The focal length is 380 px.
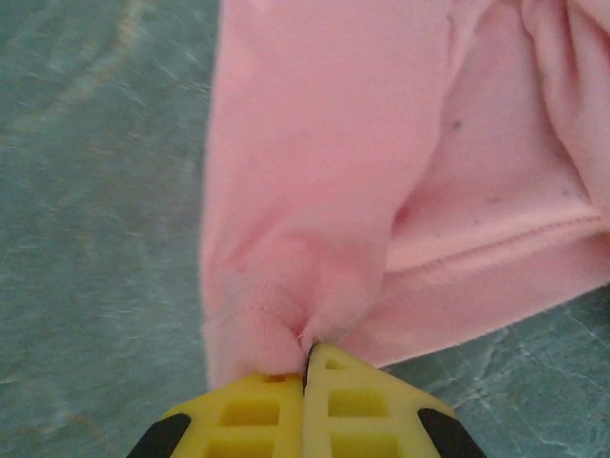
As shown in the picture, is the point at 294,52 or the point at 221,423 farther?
the point at 294,52

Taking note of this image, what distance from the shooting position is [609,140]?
9.6 cm

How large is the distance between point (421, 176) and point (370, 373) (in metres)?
0.06

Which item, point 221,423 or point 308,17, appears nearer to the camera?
point 221,423

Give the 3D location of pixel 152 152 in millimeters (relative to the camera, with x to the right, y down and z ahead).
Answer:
(-52, -27, 131)

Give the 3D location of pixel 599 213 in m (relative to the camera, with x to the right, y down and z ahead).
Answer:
(0.080, -0.004, 0.099)

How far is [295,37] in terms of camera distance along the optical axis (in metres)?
0.13

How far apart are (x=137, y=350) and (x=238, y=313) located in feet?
0.16

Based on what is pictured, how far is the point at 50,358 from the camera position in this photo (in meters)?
0.12

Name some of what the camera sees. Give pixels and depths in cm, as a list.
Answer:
- pink cloth [286, 330]: 8.9 cm

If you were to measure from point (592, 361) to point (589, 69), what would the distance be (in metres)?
0.08

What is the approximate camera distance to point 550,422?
102 millimetres

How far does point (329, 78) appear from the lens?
12.1 cm

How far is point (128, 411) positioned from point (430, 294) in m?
0.10

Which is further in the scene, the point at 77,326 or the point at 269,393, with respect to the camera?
the point at 77,326

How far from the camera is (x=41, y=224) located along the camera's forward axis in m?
0.13

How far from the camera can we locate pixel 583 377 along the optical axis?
102mm

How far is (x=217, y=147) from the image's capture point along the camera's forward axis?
0.13 metres
